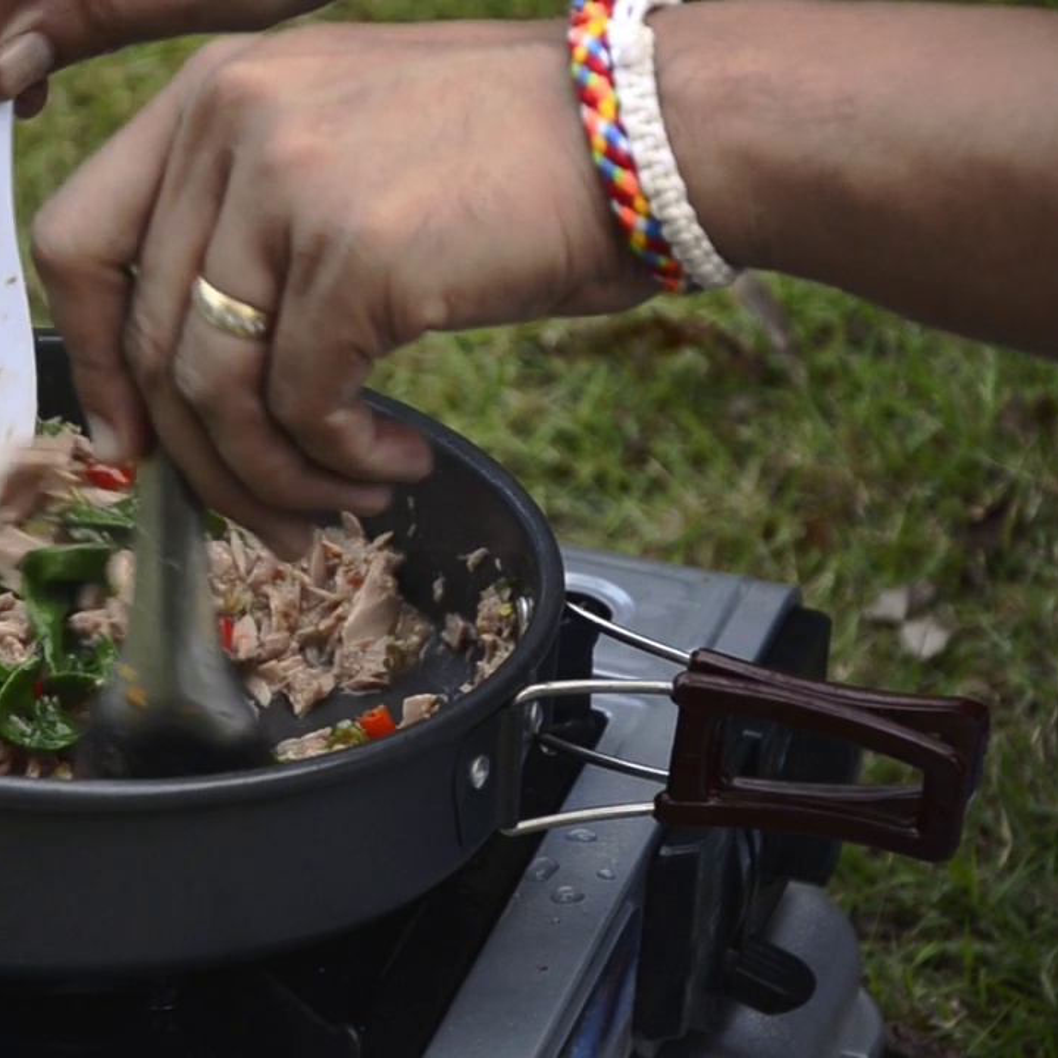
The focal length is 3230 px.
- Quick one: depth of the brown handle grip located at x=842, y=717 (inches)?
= 26.0
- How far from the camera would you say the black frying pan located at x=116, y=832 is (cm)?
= 65.0
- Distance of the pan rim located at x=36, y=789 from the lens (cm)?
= 63.7
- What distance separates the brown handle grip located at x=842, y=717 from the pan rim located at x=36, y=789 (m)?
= 0.166
